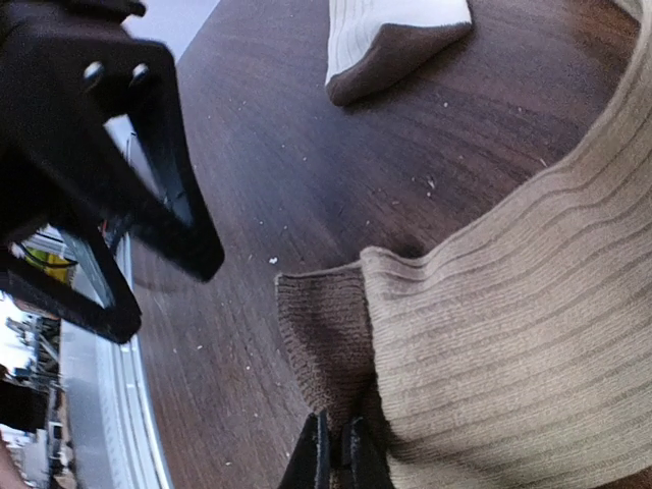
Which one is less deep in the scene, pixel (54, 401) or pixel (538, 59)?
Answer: pixel (538, 59)
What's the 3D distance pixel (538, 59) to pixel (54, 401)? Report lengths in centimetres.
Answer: 82.3
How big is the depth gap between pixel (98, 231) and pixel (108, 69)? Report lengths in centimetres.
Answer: 4.6
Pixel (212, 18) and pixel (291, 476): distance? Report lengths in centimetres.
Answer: 56.0
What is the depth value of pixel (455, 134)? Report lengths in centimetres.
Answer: 10.3
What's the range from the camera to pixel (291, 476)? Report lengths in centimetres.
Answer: 6.1
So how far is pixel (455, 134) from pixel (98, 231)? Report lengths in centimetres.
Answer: 13.9
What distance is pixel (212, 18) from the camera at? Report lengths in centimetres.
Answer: 42.7
